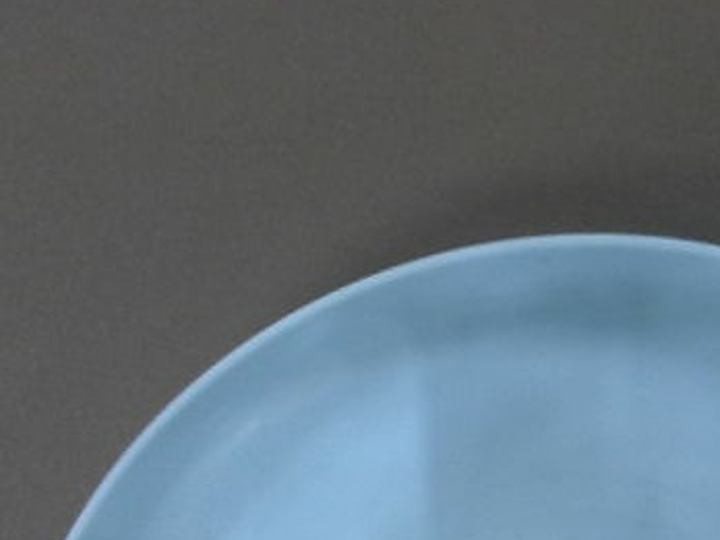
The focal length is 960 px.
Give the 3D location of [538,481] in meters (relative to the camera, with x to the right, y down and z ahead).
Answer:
(0.030, 0.035, 0.159)

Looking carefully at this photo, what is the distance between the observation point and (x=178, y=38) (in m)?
0.168

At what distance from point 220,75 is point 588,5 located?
63 mm

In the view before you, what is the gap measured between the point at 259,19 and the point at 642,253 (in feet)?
0.248

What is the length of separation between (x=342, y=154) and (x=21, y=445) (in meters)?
0.076

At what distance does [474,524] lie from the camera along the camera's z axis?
0.161 metres

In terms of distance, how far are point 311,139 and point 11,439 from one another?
74mm

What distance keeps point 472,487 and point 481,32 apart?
0.252 feet

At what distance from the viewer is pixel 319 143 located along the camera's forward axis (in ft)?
0.544

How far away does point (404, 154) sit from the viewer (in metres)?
0.164

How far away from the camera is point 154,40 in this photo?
0.169m

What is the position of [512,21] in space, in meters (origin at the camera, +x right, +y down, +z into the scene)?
(0.026, -0.042, 0.161)

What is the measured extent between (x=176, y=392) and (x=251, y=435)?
1.9 centimetres

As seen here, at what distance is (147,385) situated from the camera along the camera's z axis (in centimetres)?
17.2

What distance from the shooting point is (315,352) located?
152mm

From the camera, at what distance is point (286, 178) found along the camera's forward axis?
6.57 inches

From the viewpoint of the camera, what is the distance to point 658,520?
0.515 ft

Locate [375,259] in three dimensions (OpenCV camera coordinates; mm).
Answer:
(3, -2, 166)
